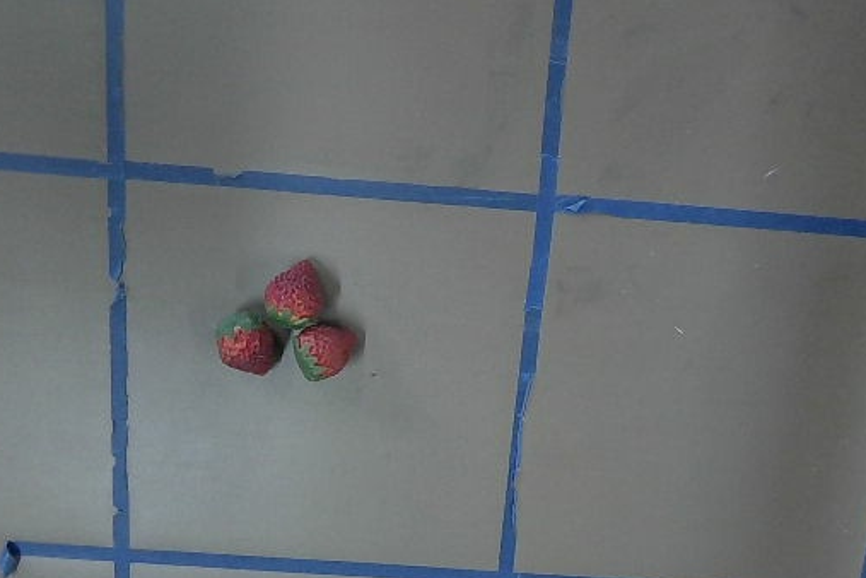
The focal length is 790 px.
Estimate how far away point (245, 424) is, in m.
0.484
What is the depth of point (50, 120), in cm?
44.0
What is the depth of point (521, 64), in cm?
43.9
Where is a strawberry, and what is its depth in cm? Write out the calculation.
Location: (250, 346)
Edge pixels: (228, 318), (265, 371)
Span in pixels = √((265 − 228)² + (371 − 318)²) = 65 px
True span ≈ 3.7 cm
Distance from the camera = focal length × true span / span in pixels = 790 × 3.7 / 65 = 45.0 cm
